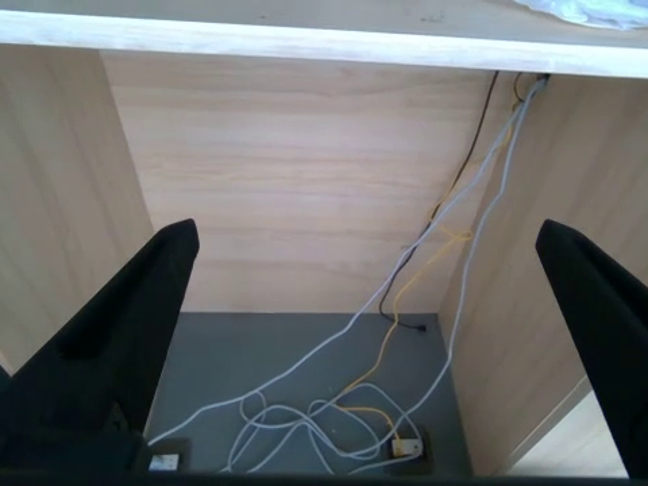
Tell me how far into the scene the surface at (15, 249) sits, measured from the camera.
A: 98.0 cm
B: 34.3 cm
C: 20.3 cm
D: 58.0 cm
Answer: D
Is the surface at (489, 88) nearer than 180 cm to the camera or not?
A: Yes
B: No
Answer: A
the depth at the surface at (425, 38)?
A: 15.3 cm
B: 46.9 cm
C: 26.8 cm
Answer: C
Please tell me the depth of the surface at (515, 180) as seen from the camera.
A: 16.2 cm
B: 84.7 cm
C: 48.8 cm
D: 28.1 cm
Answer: B
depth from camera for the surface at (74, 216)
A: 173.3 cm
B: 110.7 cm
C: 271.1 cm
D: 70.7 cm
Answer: D
